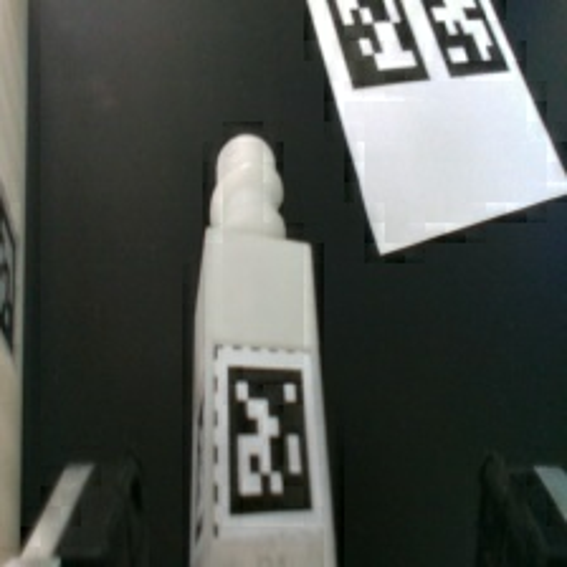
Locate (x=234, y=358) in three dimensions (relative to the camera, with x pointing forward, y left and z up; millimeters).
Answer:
(97, 13, -11)

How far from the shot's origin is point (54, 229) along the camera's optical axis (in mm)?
125

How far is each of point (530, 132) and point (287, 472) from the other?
0.647 feet

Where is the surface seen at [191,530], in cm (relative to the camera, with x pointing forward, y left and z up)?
(11.1, 2.7, -3.9)

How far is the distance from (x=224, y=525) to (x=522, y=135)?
0.676ft

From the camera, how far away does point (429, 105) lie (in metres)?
0.200

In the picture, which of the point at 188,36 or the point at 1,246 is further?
the point at 188,36

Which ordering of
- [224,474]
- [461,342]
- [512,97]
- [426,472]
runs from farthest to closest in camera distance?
[512,97] → [461,342] → [426,472] → [224,474]

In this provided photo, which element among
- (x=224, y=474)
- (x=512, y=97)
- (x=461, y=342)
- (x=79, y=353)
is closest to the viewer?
(x=224, y=474)

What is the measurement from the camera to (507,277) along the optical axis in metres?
0.181

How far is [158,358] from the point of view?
123 millimetres

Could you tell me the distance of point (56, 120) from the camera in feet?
0.446

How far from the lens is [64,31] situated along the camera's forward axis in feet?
0.482

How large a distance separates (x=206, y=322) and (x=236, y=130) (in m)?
0.072

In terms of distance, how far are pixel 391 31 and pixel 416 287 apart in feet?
0.285

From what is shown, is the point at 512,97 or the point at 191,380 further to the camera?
the point at 512,97

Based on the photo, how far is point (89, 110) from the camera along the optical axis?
0.462 ft

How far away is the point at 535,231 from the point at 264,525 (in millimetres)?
172

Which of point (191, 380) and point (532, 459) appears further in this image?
point (532, 459)

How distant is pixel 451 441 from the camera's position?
0.480 feet

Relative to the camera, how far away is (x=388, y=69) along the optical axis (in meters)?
0.199

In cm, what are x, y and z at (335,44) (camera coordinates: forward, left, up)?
(19.2, -2.3, 6.3)
